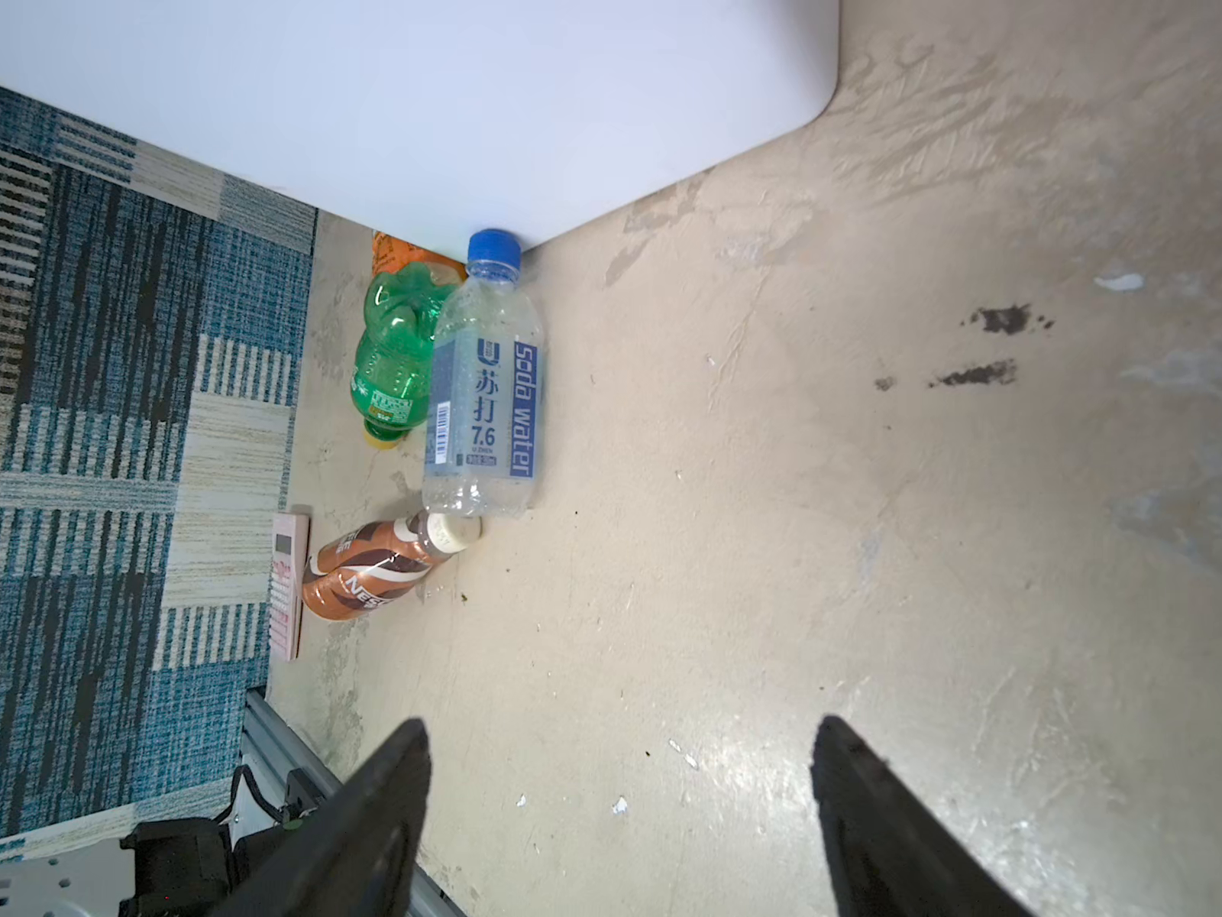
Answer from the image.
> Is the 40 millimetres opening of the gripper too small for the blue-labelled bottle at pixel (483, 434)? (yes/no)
Yes
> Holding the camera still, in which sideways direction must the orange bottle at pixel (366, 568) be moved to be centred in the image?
Right
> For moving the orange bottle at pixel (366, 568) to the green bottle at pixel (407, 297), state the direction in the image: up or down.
Up
